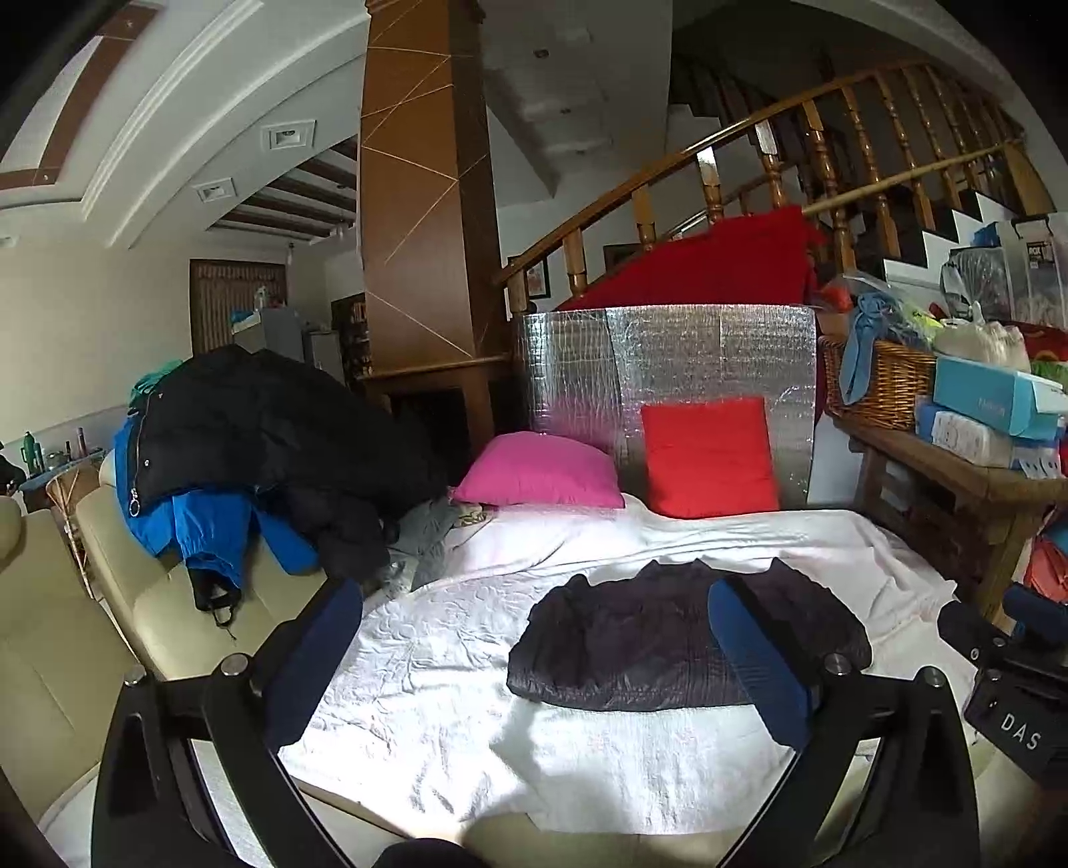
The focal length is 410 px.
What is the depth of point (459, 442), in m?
1.232
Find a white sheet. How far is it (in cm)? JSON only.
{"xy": [420, 734], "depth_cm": 44.3}
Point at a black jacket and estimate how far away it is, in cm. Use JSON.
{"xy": [261, 423], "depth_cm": 60.9}
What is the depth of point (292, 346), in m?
3.910
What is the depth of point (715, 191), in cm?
106.9
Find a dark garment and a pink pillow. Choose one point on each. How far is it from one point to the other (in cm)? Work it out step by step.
Dark garment: pixel (632, 643), depth ≈ 50.8 cm
Pink pillow: pixel (524, 465), depth ≈ 95.3 cm
Gap in the image plane ≈ 28.2 cm
Depth gap = 95.3 − 50.8 = 44.5 cm
Total distance = √(gap in the image plane² + depth gap²) = √(28.2² + 44.5²) = 52.7 cm
